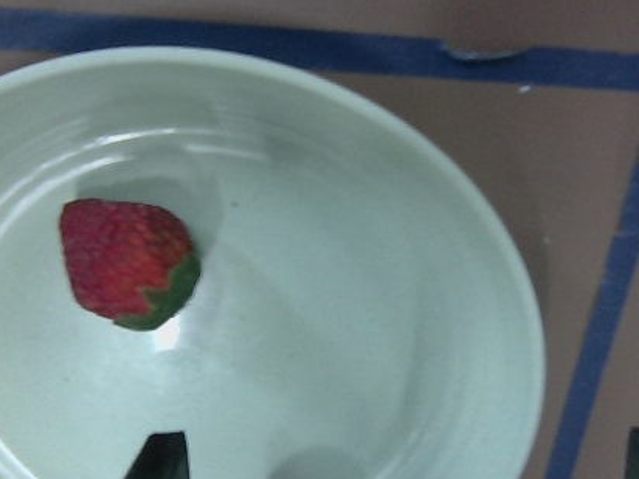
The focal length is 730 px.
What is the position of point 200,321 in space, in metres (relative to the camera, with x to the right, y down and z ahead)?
(-0.034, 0.024, 0.211)

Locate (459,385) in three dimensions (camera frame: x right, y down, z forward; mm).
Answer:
(42, 44, 214)

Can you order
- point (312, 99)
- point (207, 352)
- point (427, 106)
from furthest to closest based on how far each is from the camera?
point (207, 352), point (427, 106), point (312, 99)

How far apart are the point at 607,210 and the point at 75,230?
0.144 meters

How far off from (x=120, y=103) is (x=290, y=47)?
0.044m

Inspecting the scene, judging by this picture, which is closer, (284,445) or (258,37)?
(258,37)

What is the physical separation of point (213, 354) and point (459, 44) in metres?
0.111

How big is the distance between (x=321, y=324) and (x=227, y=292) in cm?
2.9

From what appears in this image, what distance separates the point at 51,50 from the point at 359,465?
0.152 meters

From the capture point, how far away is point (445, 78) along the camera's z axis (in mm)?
187

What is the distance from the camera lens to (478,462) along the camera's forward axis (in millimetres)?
220

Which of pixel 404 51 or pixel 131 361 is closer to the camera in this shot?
pixel 404 51

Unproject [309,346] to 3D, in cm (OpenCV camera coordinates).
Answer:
(-0.3, 3.2, 21.5)

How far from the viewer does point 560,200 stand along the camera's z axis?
0.201 metres

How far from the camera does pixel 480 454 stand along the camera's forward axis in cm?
21.9

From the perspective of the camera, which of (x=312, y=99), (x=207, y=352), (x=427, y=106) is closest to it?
(x=312, y=99)

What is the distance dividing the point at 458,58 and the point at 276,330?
0.300 feet

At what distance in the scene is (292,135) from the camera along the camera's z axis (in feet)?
0.590

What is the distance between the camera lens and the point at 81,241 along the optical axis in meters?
0.184

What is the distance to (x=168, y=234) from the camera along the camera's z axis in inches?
7.39

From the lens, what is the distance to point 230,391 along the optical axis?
22.1 centimetres

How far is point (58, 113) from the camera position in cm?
17.2

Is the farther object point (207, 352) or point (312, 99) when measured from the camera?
point (207, 352)
